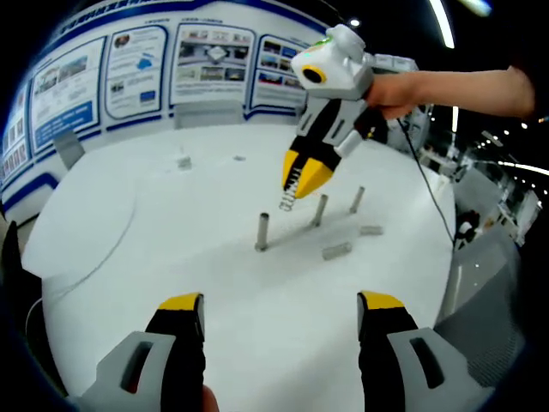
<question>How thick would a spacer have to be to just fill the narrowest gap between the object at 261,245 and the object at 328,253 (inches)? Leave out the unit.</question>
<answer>3.1</answer>
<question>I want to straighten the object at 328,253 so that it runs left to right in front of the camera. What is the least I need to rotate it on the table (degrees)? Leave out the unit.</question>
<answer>19</answer>
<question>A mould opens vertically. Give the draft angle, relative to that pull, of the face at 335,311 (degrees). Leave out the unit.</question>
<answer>90</answer>
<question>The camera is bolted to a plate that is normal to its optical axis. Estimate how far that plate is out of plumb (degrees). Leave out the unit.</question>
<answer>34</answer>
